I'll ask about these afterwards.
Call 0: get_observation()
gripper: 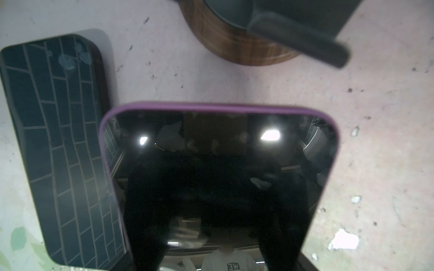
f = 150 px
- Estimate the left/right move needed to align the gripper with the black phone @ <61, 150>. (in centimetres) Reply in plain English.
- For the fingers to line up with the black phone @ <61, 150>, the hand should shift 10.1 cm left.
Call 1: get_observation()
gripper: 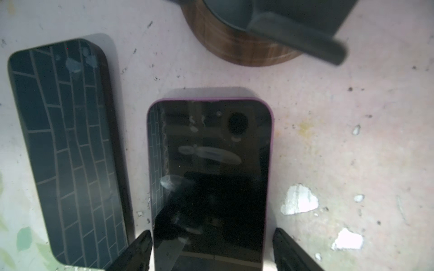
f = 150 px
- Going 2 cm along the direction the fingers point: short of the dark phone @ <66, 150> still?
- yes
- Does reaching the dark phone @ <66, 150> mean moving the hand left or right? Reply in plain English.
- Relative to the gripper, the dark phone @ <66, 150> is on the left.
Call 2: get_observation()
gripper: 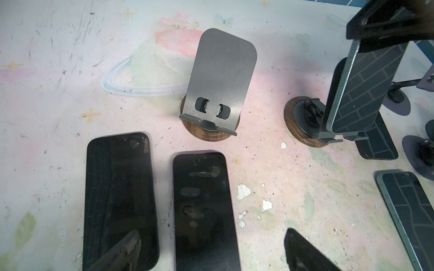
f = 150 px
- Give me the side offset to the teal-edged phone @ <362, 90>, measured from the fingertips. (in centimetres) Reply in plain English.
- Seen from the wrist camera, the teal-edged phone @ <362, 90> is offset from the fingertips by 17.0 cm right.
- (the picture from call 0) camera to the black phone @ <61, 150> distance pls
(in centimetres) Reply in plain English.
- Seen from the camera, the black phone @ <61, 150> lies at a depth of 10.3 cm.
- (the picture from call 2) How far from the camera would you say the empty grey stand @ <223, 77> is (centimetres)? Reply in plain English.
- The range from the camera to the empty grey stand @ <223, 77> is 17.5 cm.
